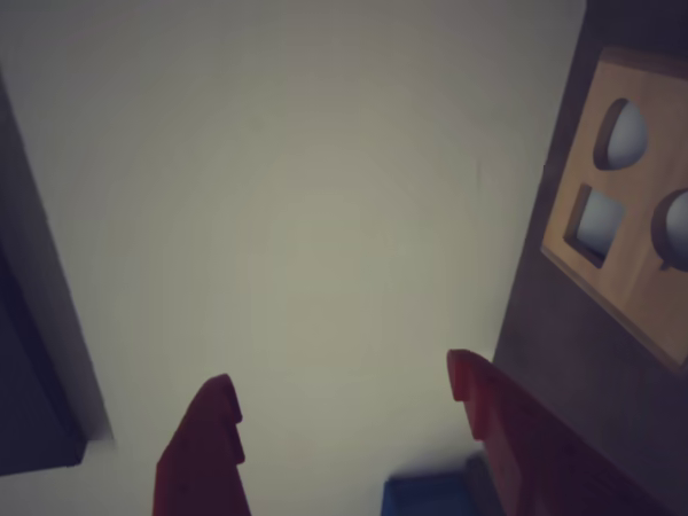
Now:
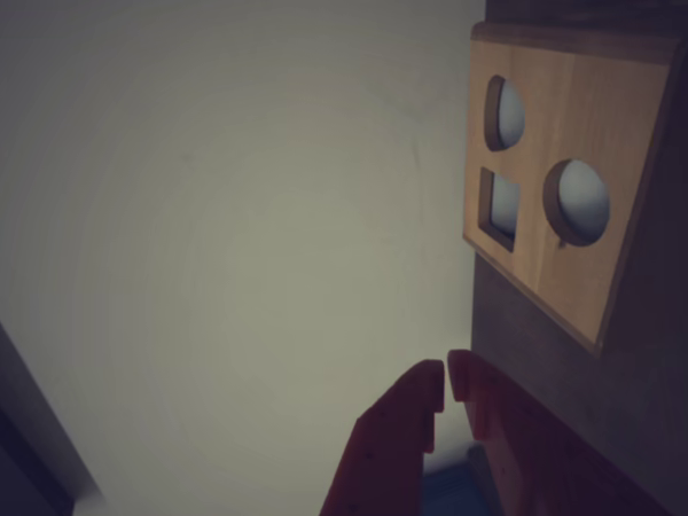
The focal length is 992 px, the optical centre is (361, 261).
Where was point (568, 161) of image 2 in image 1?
[686, 190]
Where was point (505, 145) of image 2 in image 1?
[613, 165]
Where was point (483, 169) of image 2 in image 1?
[583, 185]
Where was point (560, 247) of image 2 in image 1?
[661, 269]
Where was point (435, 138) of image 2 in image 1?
[528, 149]
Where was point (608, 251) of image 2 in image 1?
out of view
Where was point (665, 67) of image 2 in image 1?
out of view
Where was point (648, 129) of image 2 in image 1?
out of view
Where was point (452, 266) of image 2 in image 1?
[504, 276]
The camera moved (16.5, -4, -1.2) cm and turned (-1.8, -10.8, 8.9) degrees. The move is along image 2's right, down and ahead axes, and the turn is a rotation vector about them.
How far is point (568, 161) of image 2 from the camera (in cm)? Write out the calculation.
Match in image 1: (686, 190)
Lens distortion: small
Corrected for the turn = (686, 190) rotated by (1.8, 10.8, -8.9) degrees = (891, 82)
Disparity in x = 891 - 568 = 323 px
Pixels from centre = 891 - 361 = 530 px
Depth = (focal length × move right - pixels from centre × move ahead) / disparity = (992 × 16.5 - 530 × (-1.2)) / 323 = (16368 - (-636)) / 323 = 17004 / 323 = 52.6 cm
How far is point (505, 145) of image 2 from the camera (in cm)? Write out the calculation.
Match in image 1: (613, 165)
Lens distortion: small
Corrected for the turn = (613, 165) rotated by (1.8, 10.8, -8.9) degrees = (803, 70)
Disparity in x = 803 - 505 = 298 px
Pixels from centre = 803 - 361 = 442 px
Depth = (focal length × move right - pixels from centre × move ahead) / disparity = (992 × 16.5 - 442 × (-1.2)) / 298 = (16368 - (-530.4)) / 298 = 16898.4 / 298 = 56.7 cm
